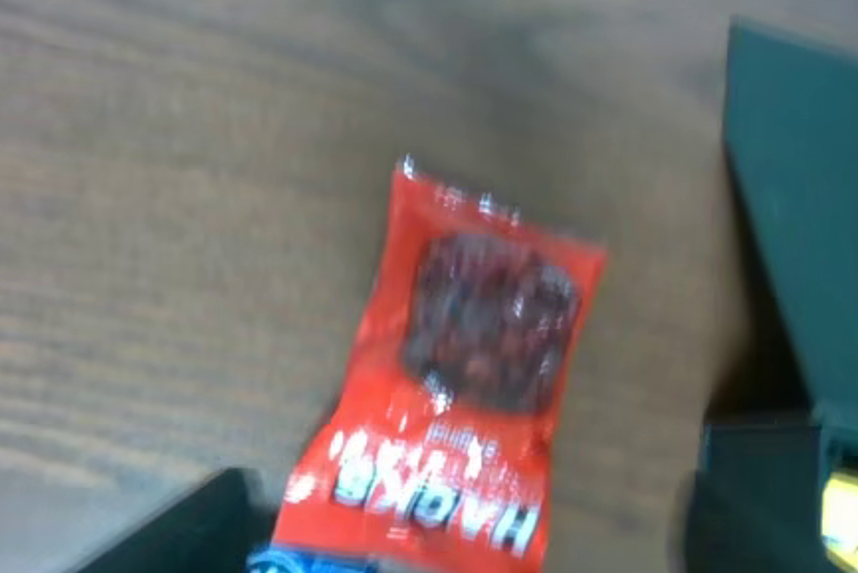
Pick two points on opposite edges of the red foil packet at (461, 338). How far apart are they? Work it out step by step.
Physical size ≈ 16.2 cm
Edges: (407, 562), (495, 203)
Apparent size = √((495 - 407)² + (562 - 203)²) = 370 px
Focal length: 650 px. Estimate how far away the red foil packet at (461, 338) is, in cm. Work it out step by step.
Distance = focal length × physical size / apparent size = 650 × 16.2 / 370 = 28.5 cm
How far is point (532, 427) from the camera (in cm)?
28.0
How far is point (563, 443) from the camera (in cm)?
30.8
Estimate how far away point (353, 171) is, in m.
0.319
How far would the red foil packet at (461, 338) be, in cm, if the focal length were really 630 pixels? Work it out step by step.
Distance = focal length × physical size / apparent size = 630 × 16.2 / 370 = 27.6 cm
